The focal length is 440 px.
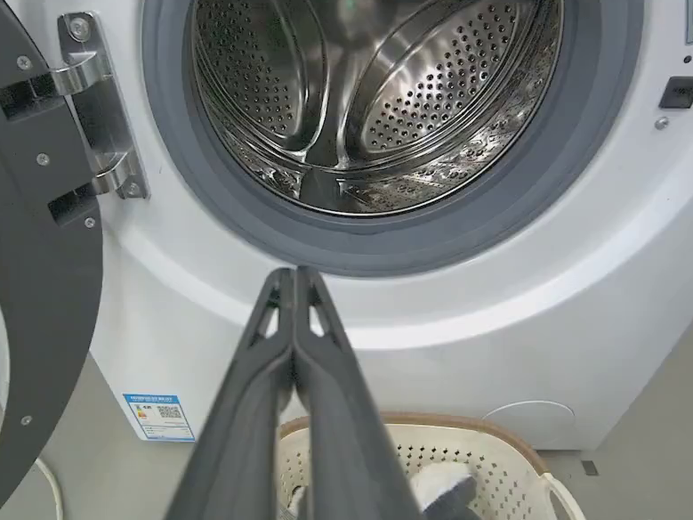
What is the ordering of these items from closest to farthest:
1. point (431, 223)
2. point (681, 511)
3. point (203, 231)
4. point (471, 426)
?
point (203, 231) < point (431, 223) < point (471, 426) < point (681, 511)

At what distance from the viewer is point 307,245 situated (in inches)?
15.63

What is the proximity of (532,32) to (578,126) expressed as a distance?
1.284 ft

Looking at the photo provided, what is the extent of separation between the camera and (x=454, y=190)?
0.45 m

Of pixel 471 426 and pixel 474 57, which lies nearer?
pixel 471 426

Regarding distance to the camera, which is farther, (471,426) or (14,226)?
(471,426)

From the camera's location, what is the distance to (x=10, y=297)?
25.9 cm

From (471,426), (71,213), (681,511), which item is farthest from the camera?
(681,511)

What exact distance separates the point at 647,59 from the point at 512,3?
38.8cm

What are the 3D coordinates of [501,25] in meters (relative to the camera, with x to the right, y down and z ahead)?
(0.221, -0.338, 0.635)

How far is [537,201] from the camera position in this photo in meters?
0.37

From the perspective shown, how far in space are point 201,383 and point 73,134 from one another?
31.9cm

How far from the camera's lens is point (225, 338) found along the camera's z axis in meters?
0.44

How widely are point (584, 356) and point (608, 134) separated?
23.2 cm

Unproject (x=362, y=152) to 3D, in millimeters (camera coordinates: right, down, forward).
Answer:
(23, -178, 721)

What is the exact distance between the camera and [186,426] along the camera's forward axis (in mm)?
554

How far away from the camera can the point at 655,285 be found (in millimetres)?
401

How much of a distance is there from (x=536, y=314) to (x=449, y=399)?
0.15 metres

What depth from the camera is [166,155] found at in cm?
33.6

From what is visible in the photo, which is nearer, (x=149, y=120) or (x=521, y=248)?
(x=149, y=120)

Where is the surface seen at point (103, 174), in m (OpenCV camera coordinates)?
(-0.182, -0.064, 0.305)

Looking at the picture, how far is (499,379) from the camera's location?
0.49 m

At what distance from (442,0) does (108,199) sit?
53.2 centimetres
